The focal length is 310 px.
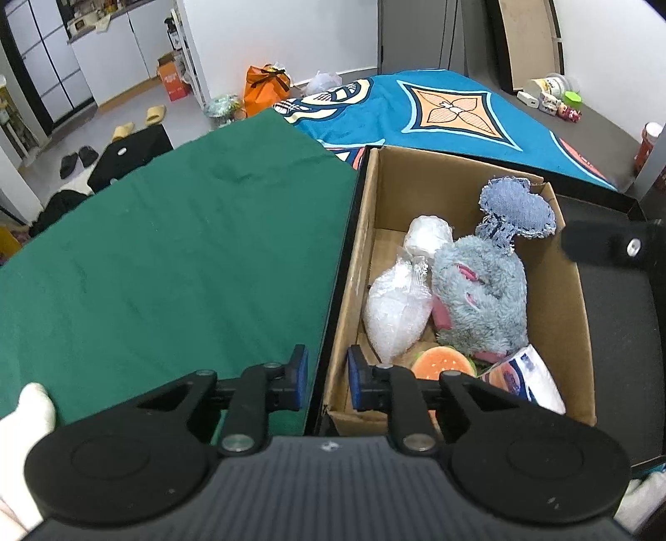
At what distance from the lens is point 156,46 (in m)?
1.515

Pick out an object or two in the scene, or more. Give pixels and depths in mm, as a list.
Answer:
- brown cardboard box (580, 324): 143 mm
- grey furry plush (478, 300): 184 mm
- orange plush burger (443, 361): 191 mm

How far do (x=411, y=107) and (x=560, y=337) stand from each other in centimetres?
41.6

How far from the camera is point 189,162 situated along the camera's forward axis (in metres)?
0.406

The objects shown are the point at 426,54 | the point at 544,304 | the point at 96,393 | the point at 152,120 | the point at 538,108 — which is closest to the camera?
the point at 544,304

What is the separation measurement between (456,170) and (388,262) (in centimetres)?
10.0

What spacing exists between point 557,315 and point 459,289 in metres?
0.079

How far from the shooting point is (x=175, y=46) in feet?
3.596

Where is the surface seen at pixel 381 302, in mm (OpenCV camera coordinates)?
(37, 17, 211)

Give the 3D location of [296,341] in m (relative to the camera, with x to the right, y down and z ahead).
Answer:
(-0.026, 0.053, 0.257)

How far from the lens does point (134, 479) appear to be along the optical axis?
4.1 centimetres

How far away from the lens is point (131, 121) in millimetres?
1463

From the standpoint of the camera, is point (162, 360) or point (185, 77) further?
point (185, 77)

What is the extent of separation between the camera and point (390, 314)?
0.207 meters

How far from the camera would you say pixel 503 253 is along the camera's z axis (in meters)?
0.190

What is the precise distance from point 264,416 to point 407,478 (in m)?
0.038

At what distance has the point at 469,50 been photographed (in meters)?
0.507

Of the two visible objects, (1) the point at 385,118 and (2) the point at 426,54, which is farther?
(2) the point at 426,54
